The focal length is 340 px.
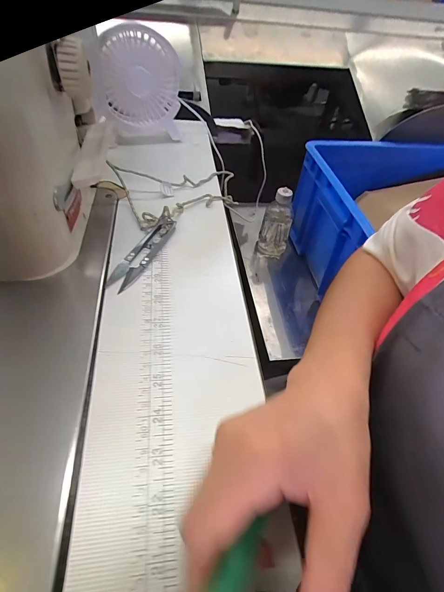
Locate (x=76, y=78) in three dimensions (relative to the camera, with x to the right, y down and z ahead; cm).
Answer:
(-10.8, -16.1, 24.9)

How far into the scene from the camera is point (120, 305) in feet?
0.910

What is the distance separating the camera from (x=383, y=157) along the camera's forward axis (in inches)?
29.08

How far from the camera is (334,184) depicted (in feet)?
1.951

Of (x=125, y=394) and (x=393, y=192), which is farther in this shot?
(x=393, y=192)

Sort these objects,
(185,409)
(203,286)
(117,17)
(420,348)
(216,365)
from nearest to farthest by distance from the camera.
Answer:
1. (420,348)
2. (185,409)
3. (216,365)
4. (203,286)
5. (117,17)

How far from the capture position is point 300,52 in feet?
2.884

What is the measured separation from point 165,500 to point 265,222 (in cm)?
59.3

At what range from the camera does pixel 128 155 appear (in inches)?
17.93

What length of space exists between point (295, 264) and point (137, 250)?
1.555 ft

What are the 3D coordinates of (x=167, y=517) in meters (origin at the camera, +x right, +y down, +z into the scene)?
(-0.030, 0.122, 0.184)

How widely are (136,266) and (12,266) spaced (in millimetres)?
102

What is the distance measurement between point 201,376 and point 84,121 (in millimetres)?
292

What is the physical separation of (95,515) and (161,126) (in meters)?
0.465

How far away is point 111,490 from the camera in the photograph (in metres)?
0.189

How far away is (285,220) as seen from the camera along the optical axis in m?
0.697

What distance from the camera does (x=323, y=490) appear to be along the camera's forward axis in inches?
5.66

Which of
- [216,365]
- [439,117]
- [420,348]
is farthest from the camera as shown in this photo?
[439,117]

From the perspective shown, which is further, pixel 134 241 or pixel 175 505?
pixel 134 241

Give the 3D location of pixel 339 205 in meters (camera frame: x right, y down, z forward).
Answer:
(0.203, -0.155, 0.579)

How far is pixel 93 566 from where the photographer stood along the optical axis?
0.167m

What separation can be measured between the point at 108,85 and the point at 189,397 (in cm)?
39.1

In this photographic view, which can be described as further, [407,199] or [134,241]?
[407,199]
